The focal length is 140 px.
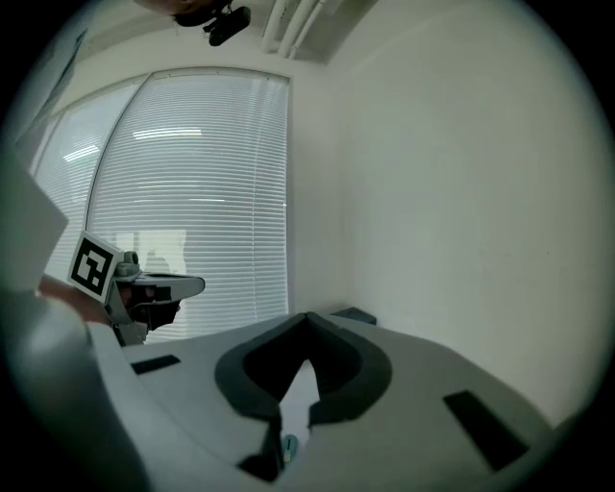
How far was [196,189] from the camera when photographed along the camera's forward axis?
21.07 inches

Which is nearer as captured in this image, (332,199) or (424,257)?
(424,257)

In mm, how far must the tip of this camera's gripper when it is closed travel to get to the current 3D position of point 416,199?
487

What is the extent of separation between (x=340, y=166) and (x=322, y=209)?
0.902ft

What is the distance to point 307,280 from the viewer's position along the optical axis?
2.237 ft

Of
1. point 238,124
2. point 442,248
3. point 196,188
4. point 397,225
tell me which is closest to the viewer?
point 442,248

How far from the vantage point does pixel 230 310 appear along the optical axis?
22.29 inches

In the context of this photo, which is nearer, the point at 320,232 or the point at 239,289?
the point at 239,289

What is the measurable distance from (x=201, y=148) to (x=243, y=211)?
0.40m

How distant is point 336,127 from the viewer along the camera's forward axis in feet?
2.41

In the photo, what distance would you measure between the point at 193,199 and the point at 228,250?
0.28 m

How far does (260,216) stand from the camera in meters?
0.65

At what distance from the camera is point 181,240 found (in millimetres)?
505

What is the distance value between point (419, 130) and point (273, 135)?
0.69 meters

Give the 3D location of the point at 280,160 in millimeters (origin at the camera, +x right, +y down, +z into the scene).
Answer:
(-146, -431, 683)

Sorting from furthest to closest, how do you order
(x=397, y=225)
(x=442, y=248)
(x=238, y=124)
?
(x=238, y=124)
(x=397, y=225)
(x=442, y=248)

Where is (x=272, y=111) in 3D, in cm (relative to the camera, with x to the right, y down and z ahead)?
(-21.4, -78.9, 67.4)

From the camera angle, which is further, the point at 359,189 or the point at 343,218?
the point at 343,218

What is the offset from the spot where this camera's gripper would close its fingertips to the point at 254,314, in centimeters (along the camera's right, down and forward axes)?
(-24.2, 27.1, 49.9)

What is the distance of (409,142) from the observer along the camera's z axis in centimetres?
37.3

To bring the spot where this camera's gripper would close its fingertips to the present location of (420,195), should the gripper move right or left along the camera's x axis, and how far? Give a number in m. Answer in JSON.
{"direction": "right", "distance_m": 0.354}

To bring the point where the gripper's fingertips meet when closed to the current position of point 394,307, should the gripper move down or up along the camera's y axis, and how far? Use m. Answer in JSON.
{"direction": "down", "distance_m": 0.175}

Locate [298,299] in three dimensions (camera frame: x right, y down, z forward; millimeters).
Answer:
(-47, 260, 659)

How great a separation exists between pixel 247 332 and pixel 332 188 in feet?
2.59

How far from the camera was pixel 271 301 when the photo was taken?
64.2cm

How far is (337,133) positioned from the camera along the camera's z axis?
0.73m

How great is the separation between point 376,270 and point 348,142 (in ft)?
2.15
